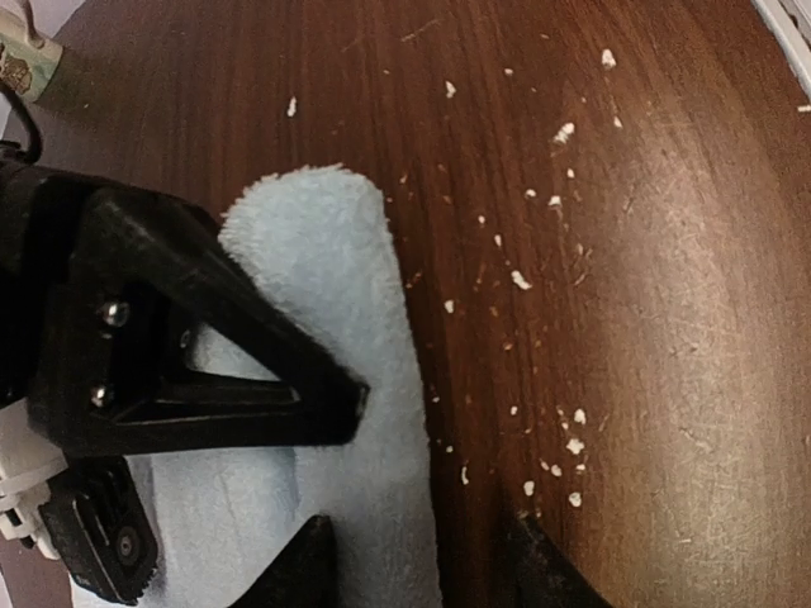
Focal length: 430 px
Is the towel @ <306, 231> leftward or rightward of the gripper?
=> Left.
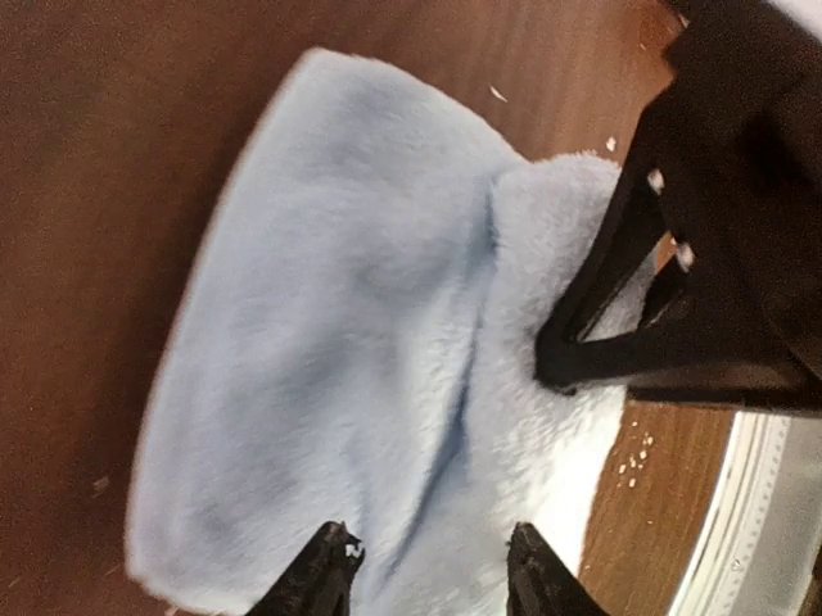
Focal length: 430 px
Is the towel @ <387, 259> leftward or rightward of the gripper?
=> Left.
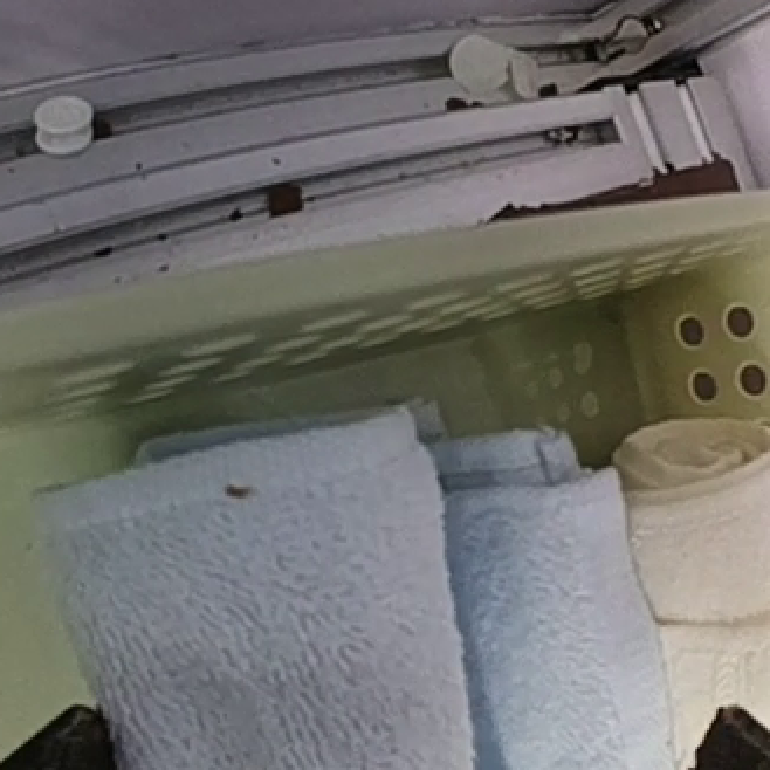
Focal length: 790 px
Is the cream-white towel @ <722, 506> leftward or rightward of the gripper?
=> Right.
